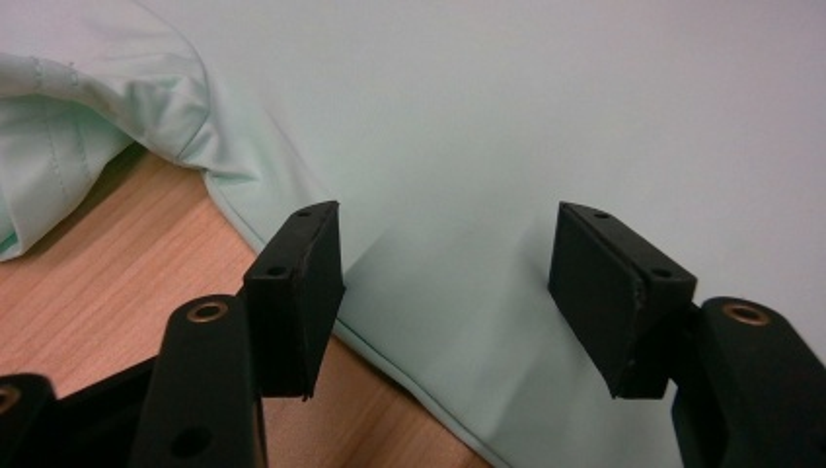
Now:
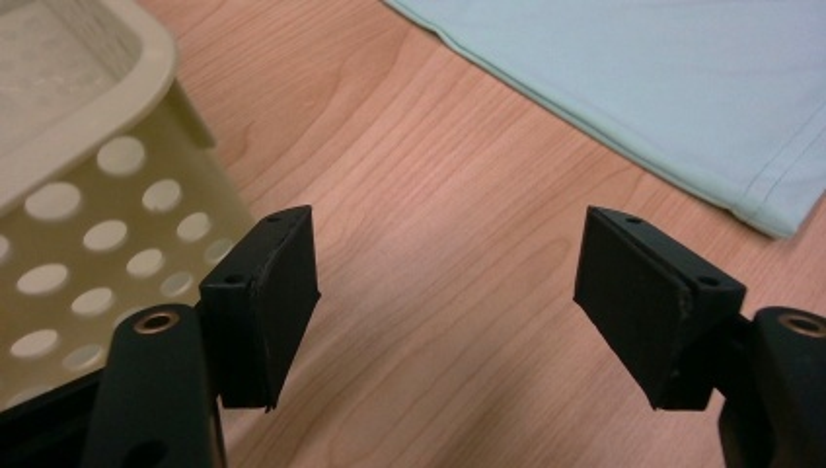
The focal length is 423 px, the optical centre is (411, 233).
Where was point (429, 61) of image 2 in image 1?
out of view
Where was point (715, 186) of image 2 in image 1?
out of view
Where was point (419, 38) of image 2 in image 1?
out of view
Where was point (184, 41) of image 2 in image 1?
out of view
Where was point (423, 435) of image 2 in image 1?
out of view
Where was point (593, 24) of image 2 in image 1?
[253, 158]
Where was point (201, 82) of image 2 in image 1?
out of view
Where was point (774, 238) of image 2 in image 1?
out of view
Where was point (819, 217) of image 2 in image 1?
out of view
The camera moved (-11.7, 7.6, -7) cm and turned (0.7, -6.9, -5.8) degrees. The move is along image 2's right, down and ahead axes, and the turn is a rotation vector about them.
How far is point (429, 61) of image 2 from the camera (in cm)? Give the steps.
In image 1: out of view, so can't triangulate
Depth: about 19.7 cm
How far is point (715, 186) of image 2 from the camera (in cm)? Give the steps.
In image 1: out of view, so can't triangulate
Depth: about 15.4 cm
